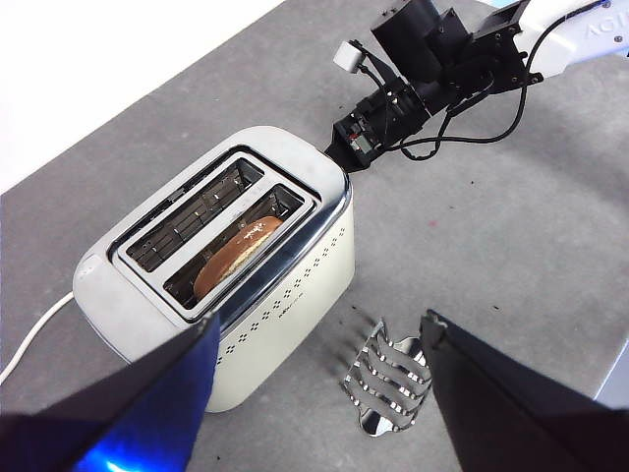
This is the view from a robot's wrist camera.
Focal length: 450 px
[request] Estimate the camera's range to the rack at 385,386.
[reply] That's 48.6 centimetres.
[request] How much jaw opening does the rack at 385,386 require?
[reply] About 8.7 centimetres across.
